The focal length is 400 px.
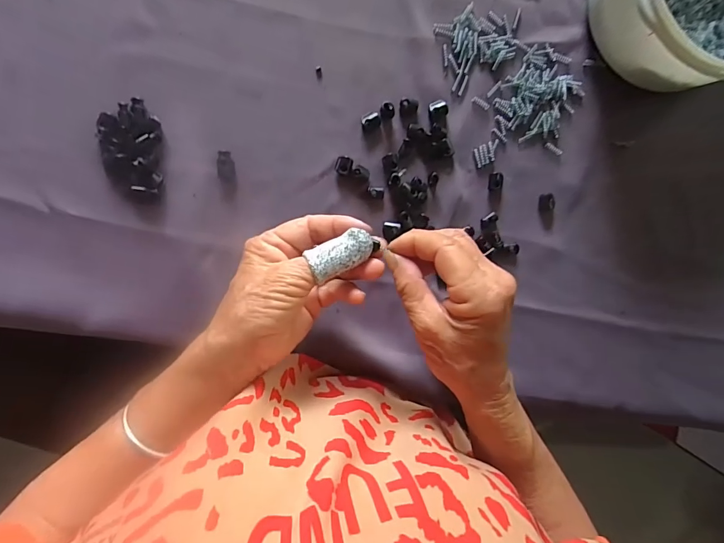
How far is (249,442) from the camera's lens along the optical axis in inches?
8.95

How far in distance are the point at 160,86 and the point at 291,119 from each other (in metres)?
0.099

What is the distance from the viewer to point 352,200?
0.334 meters

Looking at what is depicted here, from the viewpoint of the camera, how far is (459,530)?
0.195 meters

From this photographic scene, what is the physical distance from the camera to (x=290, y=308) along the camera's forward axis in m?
0.251

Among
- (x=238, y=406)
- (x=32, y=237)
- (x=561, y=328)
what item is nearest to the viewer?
(x=238, y=406)

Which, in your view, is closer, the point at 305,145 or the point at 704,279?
the point at 305,145

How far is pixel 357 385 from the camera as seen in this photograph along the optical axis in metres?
0.327

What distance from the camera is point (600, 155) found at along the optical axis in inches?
13.89

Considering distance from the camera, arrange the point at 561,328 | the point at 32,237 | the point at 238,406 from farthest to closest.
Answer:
the point at 561,328
the point at 32,237
the point at 238,406

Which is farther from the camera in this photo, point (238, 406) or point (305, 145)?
point (305, 145)

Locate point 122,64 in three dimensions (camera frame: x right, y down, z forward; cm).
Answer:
(-17.8, -15.4, 30.1)

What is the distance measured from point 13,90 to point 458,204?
349mm

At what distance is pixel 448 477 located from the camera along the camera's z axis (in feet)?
0.734

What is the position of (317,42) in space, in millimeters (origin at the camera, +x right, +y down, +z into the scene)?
(-35, -179, 316)

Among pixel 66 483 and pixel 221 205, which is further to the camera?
pixel 221 205

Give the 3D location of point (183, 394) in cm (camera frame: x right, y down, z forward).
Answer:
(-11.1, 7.7, 25.2)

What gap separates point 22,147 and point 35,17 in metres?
0.095

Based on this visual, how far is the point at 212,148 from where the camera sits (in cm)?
31.3

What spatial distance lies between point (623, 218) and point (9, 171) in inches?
19.61

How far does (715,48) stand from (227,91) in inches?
15.08

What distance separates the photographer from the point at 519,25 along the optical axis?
0.331 m

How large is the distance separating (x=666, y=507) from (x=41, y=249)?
1704 mm
